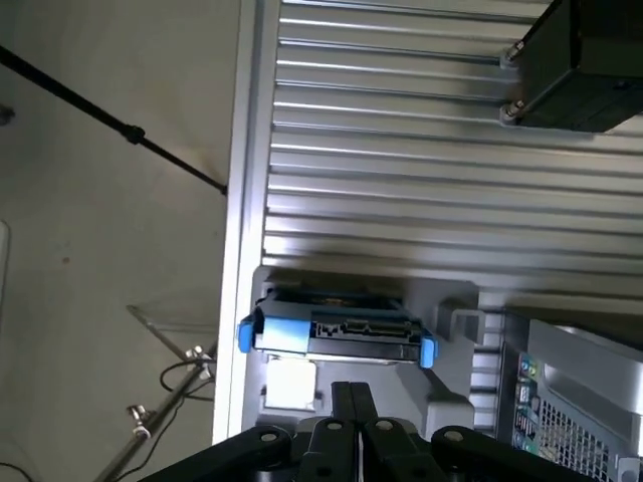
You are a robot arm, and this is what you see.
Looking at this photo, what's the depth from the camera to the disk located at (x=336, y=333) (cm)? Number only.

22.7

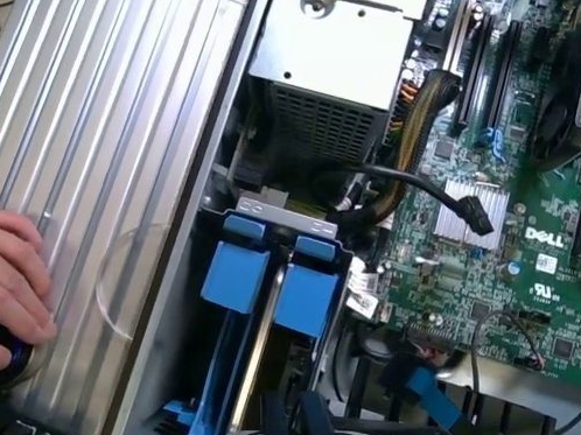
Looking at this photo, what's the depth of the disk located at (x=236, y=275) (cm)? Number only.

19.6

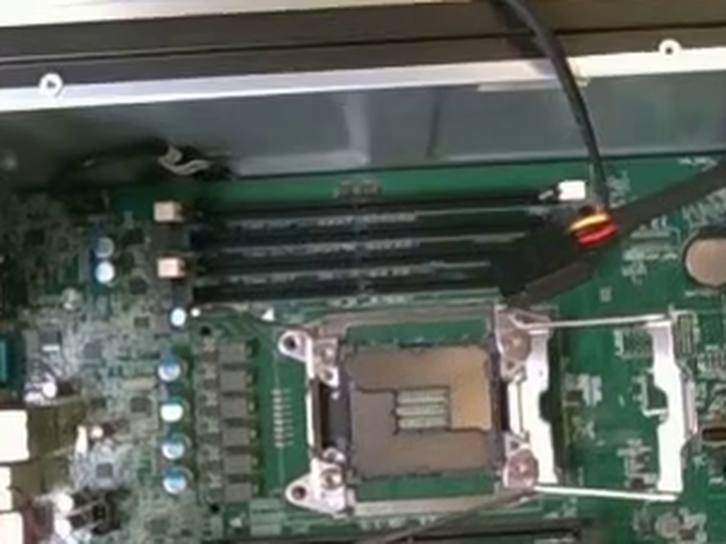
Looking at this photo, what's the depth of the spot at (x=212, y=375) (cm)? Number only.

35.9

